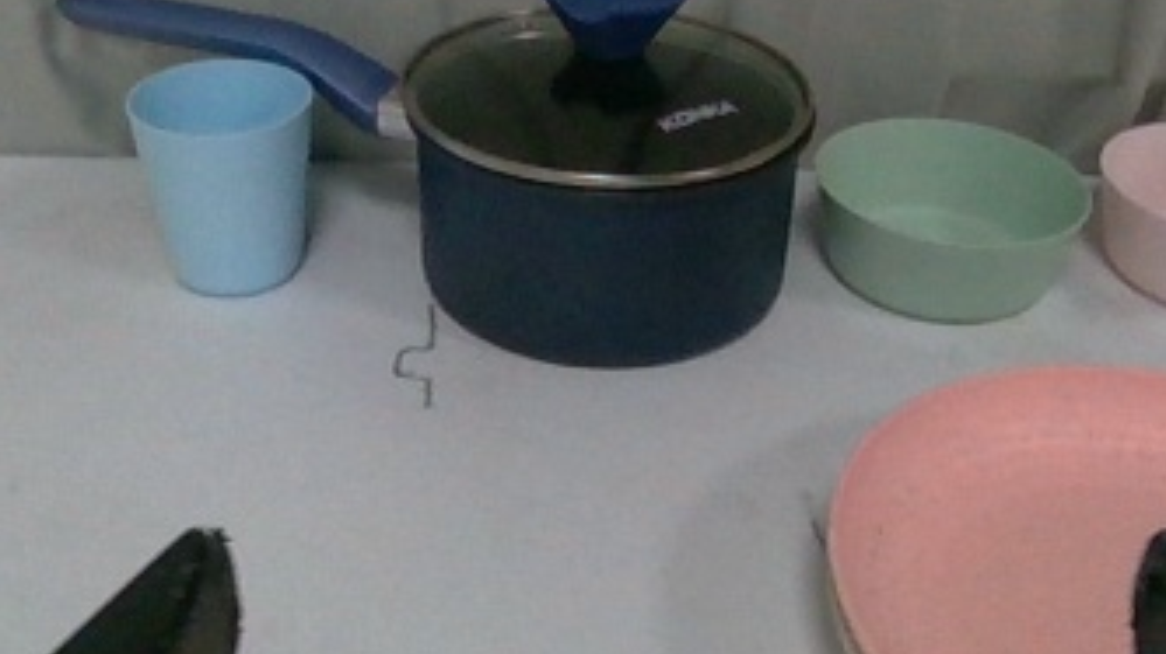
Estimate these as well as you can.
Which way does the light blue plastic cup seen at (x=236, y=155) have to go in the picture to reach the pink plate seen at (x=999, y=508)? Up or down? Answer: Down.
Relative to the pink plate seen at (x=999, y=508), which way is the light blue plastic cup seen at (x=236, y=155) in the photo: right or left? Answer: Left.
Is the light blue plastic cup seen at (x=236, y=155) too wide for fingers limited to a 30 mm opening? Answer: Yes.
